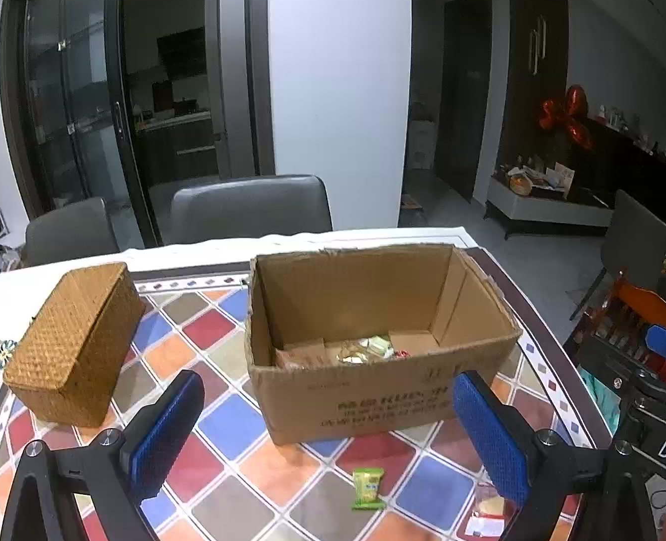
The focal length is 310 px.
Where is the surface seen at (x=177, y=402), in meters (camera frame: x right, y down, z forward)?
(-0.049, 0.041, 0.082)

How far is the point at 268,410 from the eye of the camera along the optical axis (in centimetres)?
23.2

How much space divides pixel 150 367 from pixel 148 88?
146.43 inches

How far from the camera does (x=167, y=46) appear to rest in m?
2.32

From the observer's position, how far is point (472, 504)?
0.736 ft

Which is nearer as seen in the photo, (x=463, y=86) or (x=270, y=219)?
(x=270, y=219)

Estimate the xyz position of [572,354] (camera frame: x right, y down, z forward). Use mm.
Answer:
(480, 159, 462)

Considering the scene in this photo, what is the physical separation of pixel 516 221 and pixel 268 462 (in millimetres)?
2472

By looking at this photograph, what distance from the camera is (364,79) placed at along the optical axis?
110.5cm

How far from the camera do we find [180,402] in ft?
0.27

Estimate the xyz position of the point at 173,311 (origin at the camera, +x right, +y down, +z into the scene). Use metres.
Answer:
(-0.263, 0.065, 0.459)

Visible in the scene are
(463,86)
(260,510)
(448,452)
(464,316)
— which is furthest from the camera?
(463,86)

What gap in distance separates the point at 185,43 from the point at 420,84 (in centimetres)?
261.6

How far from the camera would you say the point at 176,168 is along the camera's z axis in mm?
2955

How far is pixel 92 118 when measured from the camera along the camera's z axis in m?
1.08

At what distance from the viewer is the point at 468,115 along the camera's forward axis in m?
2.49

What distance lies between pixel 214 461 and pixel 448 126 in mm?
3470

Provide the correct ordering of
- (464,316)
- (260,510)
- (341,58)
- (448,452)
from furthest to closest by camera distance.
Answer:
(341,58), (464,316), (448,452), (260,510)

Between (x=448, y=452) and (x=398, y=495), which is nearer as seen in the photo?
(x=398, y=495)

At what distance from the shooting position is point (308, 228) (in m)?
0.68

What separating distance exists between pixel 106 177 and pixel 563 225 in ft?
11.16

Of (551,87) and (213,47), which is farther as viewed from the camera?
(551,87)

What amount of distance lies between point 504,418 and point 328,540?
25.1 centimetres
